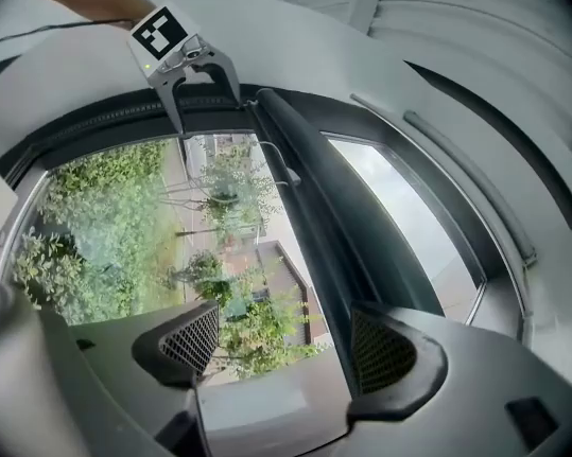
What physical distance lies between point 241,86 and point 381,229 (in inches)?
18.88

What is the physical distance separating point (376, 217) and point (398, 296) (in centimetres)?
7.1

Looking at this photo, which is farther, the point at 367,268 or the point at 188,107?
the point at 188,107

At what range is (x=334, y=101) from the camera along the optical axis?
0.454m

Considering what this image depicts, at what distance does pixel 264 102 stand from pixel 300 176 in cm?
26.6

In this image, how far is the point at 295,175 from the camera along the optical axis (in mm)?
195

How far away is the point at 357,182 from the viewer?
0.163m

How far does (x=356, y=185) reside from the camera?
16.1 centimetres

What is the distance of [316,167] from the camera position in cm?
18.5

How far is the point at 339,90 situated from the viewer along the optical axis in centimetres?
42.3

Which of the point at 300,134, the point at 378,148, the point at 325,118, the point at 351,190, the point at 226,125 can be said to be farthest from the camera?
the point at 378,148

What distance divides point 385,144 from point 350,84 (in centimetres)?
40.8

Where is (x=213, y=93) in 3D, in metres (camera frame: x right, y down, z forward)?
(-0.181, -0.342, 0.313)

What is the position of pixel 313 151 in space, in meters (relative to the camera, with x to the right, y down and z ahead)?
(0.037, -0.102, 0.198)

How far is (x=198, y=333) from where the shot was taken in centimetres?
6.3

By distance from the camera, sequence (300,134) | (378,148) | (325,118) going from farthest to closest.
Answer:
1. (378,148)
2. (325,118)
3. (300,134)

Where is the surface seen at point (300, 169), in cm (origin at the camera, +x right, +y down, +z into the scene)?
(2.0, -7.8, 20.3)

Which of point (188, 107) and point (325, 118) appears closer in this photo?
point (188, 107)

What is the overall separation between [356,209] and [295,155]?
0.122m

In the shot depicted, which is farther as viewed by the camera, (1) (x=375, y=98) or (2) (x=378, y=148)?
(2) (x=378, y=148)

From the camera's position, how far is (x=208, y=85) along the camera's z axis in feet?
0.997

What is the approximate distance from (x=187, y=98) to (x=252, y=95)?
16.9cm

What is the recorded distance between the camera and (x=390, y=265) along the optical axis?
0.118m
